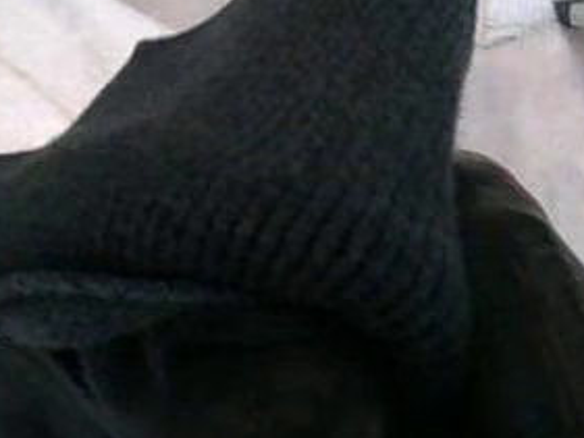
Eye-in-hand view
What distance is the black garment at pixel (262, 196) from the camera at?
5.6 centimeters.
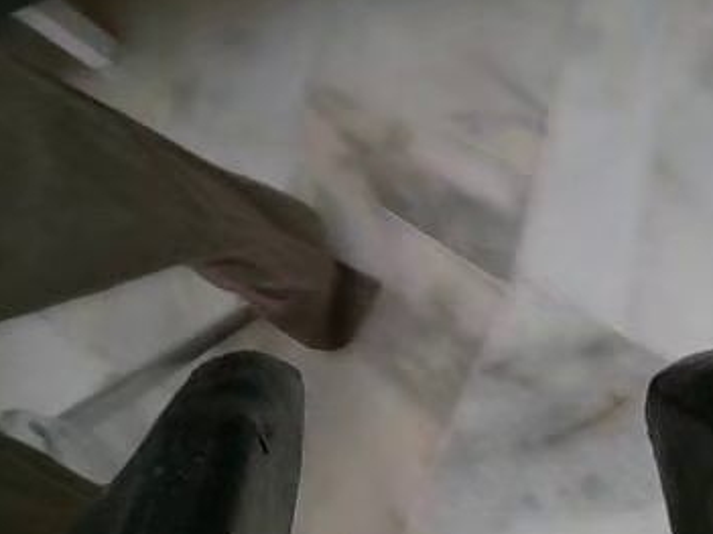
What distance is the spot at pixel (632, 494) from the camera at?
66.9 centimeters.
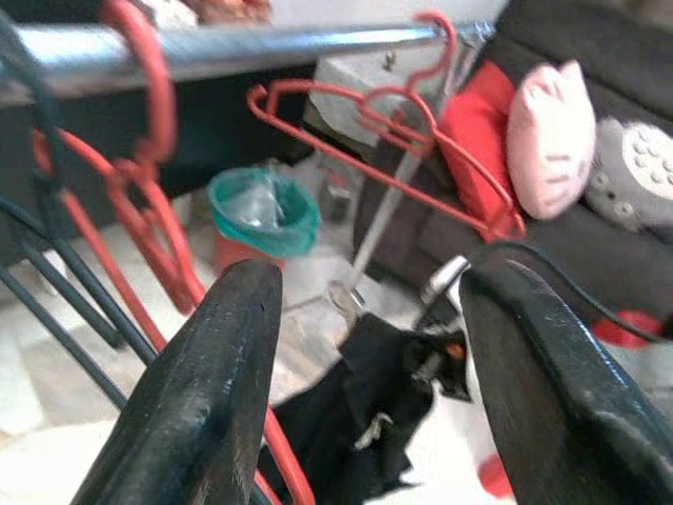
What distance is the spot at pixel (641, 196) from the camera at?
101.3 centimeters.
